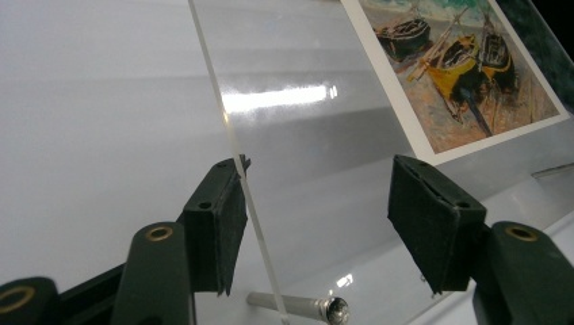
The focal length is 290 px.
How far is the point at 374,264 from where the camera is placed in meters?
0.167

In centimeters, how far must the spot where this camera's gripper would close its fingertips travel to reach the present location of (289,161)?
7.0

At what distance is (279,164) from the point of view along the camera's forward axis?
178 millimetres

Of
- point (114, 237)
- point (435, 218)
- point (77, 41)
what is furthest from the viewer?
point (77, 41)

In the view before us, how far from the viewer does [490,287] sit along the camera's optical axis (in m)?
0.062

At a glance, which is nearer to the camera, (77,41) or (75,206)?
(75,206)

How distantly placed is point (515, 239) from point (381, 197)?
0.453 ft

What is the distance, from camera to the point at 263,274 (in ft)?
0.463

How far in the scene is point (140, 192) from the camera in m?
0.158

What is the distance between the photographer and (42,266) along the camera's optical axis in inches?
4.84

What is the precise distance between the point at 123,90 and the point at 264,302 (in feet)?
0.566

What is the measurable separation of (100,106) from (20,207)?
79mm

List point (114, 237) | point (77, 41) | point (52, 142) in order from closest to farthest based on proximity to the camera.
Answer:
1. point (114, 237)
2. point (52, 142)
3. point (77, 41)

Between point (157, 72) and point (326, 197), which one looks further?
point (157, 72)

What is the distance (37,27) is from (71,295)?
25.8cm

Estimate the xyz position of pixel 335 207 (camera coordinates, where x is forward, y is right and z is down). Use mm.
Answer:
(179, 30, 28)

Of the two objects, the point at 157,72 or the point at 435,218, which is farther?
the point at 157,72

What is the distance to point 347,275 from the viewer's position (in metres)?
0.155

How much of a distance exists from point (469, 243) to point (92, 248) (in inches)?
5.82

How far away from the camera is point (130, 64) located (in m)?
0.226

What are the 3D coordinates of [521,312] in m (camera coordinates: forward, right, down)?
(0.049, 0.040, 0.025)

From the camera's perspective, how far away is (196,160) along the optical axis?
183mm

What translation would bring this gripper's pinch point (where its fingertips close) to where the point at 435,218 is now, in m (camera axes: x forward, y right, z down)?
(-0.038, 0.027, 0.008)

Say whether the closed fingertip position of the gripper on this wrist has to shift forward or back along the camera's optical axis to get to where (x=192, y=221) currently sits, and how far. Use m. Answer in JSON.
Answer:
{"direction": "back", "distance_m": 0.044}

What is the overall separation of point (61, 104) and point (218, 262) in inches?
6.99

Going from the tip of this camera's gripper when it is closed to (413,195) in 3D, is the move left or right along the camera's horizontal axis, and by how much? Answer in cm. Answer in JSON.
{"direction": "right", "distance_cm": 2.6}

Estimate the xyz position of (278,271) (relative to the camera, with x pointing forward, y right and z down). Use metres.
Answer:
(0.135, -0.003, 0.051)
